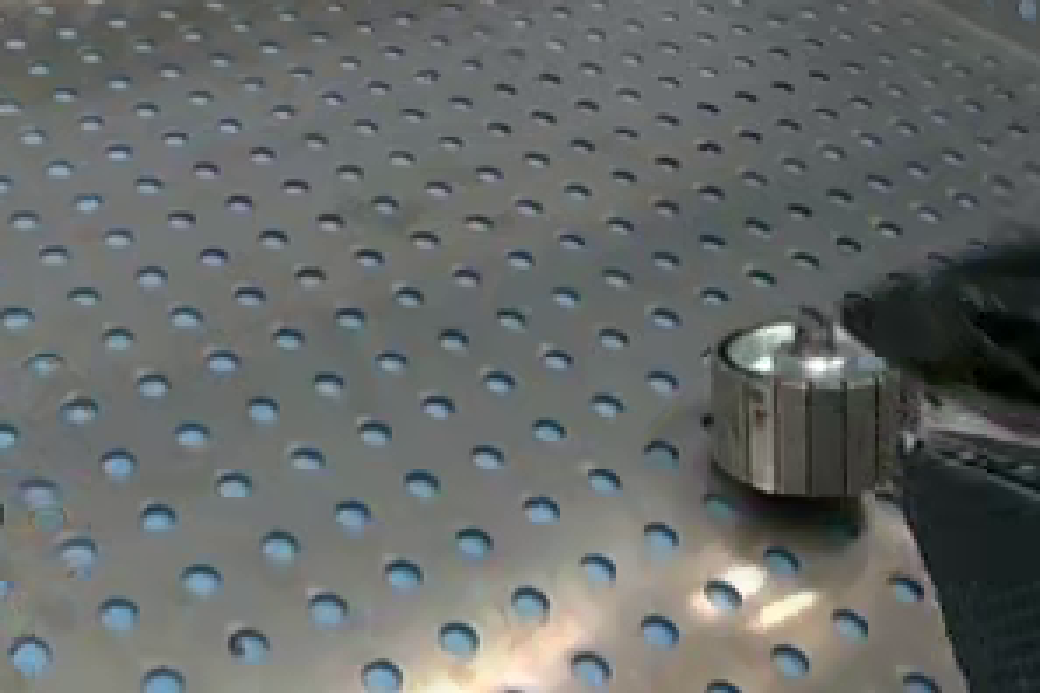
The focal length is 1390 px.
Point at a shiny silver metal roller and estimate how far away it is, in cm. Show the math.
Location: (810, 414)
Edges: (712, 404), (908, 404)
Apparent span = 908 - 712 = 196 px
Real span ≈ 3.3 cm
Depth = focal length × real span / apparent span = 1390 × 3.3 / 196 = 23.4 cm
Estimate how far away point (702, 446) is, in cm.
26.0
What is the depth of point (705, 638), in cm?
22.4
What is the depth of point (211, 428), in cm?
25.0
